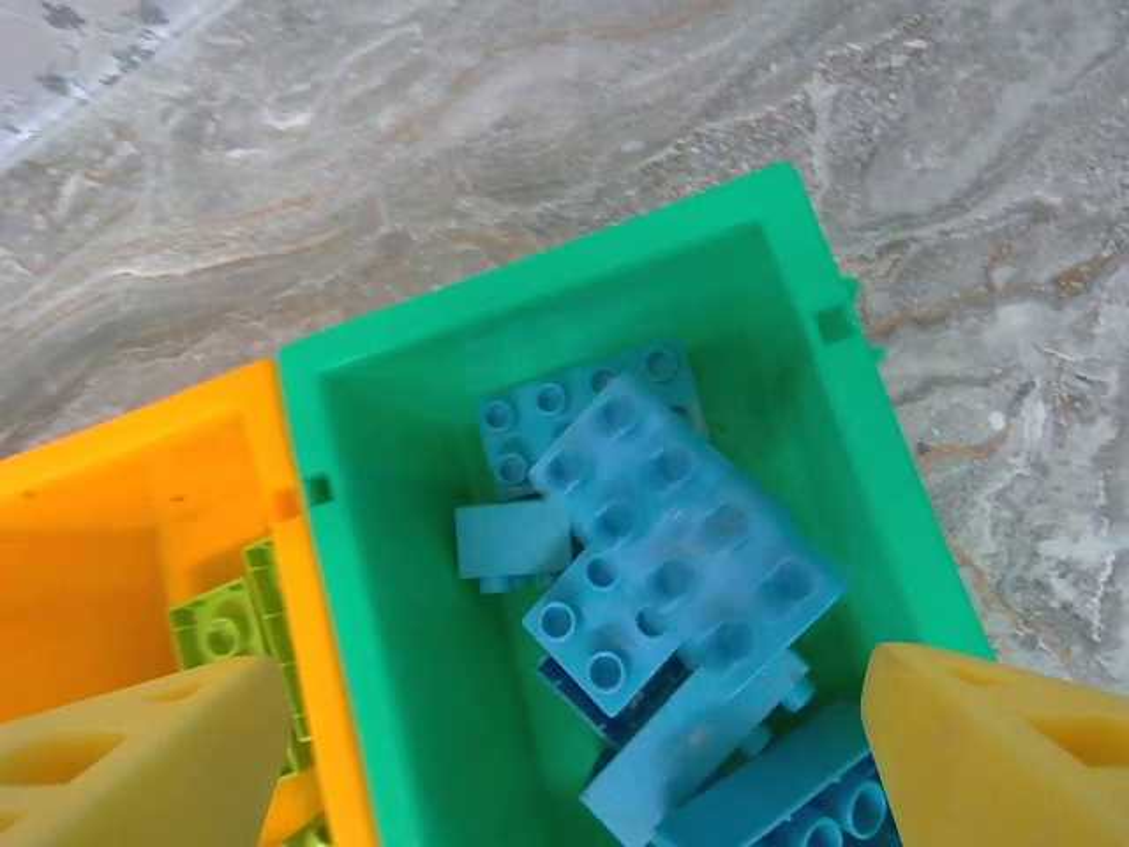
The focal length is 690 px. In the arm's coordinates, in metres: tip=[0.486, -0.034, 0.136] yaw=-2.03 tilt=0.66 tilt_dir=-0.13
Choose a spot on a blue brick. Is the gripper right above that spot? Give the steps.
Blue brick: at (718, 706)
Spot straight below the gripper: (646, 627)
Offset right in the picture: about 0.015 m
Offset up in the picture: about -0.019 m
Picture right, in the arm's axes = (cos(yaw), sin(yaw)) = (cos(-2.03), sin(-2.03)) = (-0.443, -0.896)
Picture up, in the arm's axes = (-sin(yaw), cos(yaw)) = (0.896, -0.443)
Move = offset right * picture right + offset up * picture up = 0.015 * (-0.443, -0.896) + (-0.019) * (0.896, -0.443) = (-0.024, -0.005) m
Target = tip + move = (0.486, -0.034) + (-0.024, -0.005) = (0.462, -0.039) m
Distance to move = sqrt((-0.024)^2 + (-0.005)^2) = 0.025 m
Lined up (within 0.02 m)? 0.025 >= 0.02, so no
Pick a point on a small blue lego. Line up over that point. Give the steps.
Small blue lego: at (515, 546)
Spot straight below the gripper: (646, 627)
Offset right in the picture: about -0.035 m
Offset up in the picture: about 0.019 m
Picture right, in the arm's axes = (cos(yaw), sin(yaw)) = (cos(-2.03), sin(-2.03)) = (-0.443, -0.896)
Picture up, in the arm's axes = (-sin(yaw), cos(yaw)) = (0.896, -0.443)
Move = offset right * picture right + offset up * picture up = -0.035 * (-0.443, -0.896) + 0.019 * (0.896, -0.443) = (0.033, 0.023) m
Target = tip + move = (0.486, -0.034) + (0.033, 0.023) = (0.519, -0.011) m
Distance to move = sqrt(0.033^2 + 0.023^2) = 0.040 m
Already lined up (within 0.02 m)? 0.040 >= 0.02, so no
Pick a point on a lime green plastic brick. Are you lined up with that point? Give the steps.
Lime green plastic brick: at (256, 581)
Spot straight below the gripper: (646, 627)
Offset right in the picture: about -0.131 m
Offset up in the picture: about 0.010 m
Picture right, in the arm's axes = (cos(yaw), sin(yaw)) = (cos(-2.03), sin(-2.03)) = (-0.443, -0.896)
Picture up, in the arm's axes = (-sin(yaw), cos(yaw)) = (0.896, -0.443)
Move = offset right * picture right + offset up * picture up = -0.131 * (-0.443, -0.896) + 0.010 * (0.896, -0.443) = (0.067, 0.113) m
Target = tip + move = (0.486, -0.034) + (0.067, 0.113) = (0.553, 0.079) m
Distance to move = sqrt(0.067^2 + 0.113^2) = 0.131 m
Lined up (within 0.02 m)? 0.131 >= 0.02, so no
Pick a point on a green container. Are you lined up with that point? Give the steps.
Green container: at (477, 754)
Spot straight below the gripper: (646, 627)
Offset right in the picture: about -0.044 m
Offset up in the picture: about -0.031 m
Picture right, in the arm's axes = (cos(yaw), sin(yaw)) = (cos(-2.03), sin(-2.03)) = (-0.443, -0.896)
Picture up, in the arm's axes = (-sin(yaw), cos(yaw)) = (0.896, -0.443)
Move = offset right * picture right + offset up * picture up = -0.044 * (-0.443, -0.896) + (-0.031) * (0.896, -0.443) = (-0.008, 0.053) m
Target = tip + move = (0.486, -0.034) + (-0.008, 0.053) = (0.478, 0.019) m
Distance to move = sqrt((-0.008)^2 + 0.053^2) = 0.054 m
Lined up (within 0.02 m)? 0.054 >= 0.02, so no
